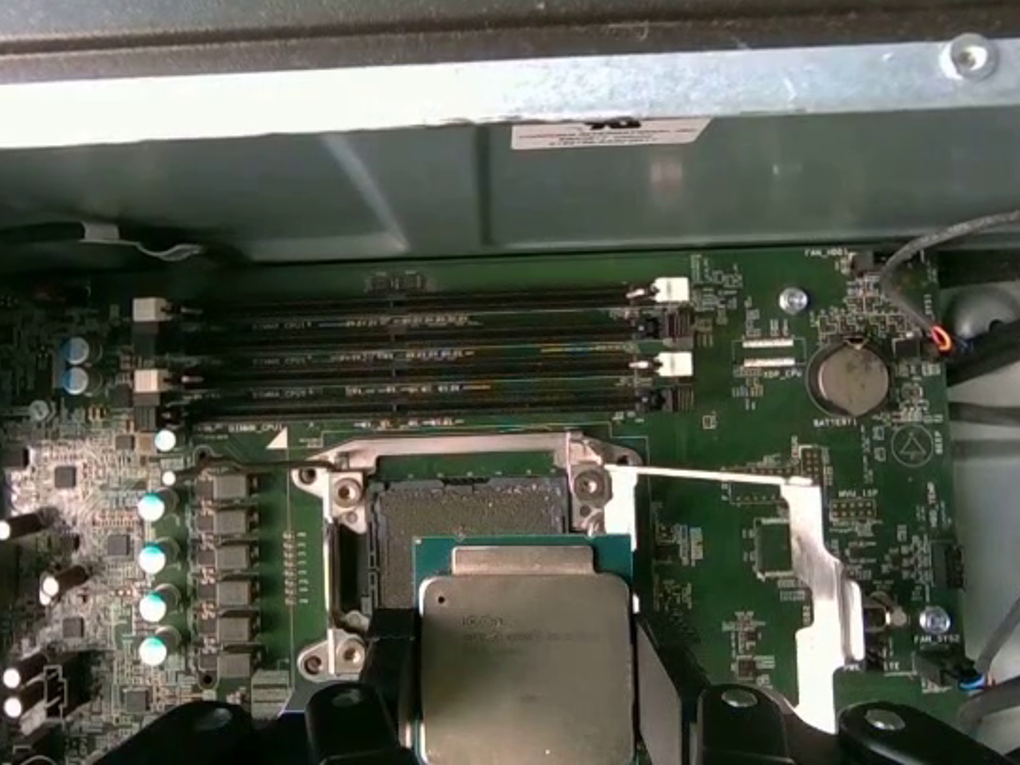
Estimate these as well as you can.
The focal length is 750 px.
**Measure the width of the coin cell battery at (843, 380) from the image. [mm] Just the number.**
23

